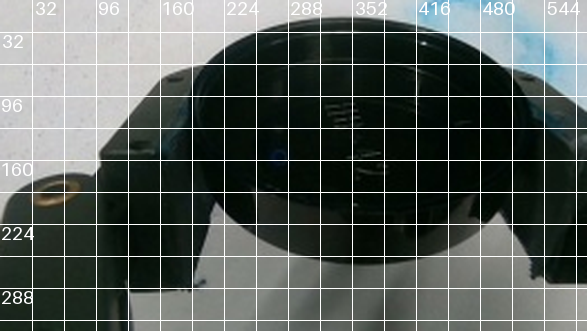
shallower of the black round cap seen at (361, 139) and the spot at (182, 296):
The black round cap seen at (361, 139).
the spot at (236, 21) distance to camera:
17 centimetres.
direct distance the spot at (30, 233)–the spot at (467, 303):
10 centimetres.
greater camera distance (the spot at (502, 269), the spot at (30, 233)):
The spot at (502, 269).
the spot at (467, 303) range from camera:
12 centimetres.
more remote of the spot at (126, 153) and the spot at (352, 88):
The spot at (352, 88).
